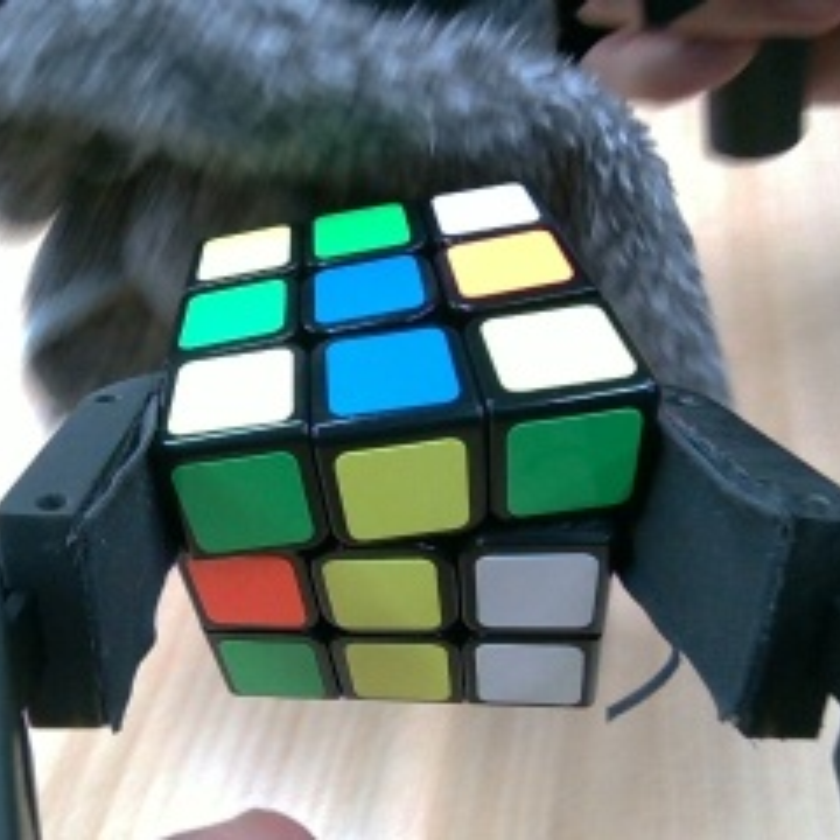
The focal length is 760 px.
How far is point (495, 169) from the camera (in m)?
0.14
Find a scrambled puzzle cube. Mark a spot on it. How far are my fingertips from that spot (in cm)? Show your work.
Where the fingertips would meet: at (378, 470), depth ≈ 11.4 cm
Scrambled puzzle cube: at (414, 393), depth ≈ 7.7 cm
Ahead = object depth - fingertip depth = 7.7 - 11.4 = -3.7 cm
Right of the fingertips ≈ 0.1 cm
Down from the fingertips ≈ -1.0 cm
Distance = sqrt(ahead^2 + right^2 + down^2) = sqrt((-3.7)^2 + 0.1^2 + (-1.0)^2) = 3.8 cm
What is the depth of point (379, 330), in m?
0.09
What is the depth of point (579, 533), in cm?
8.2
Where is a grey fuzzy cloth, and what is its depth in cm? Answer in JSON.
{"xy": [162, 124], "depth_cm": 13.0}
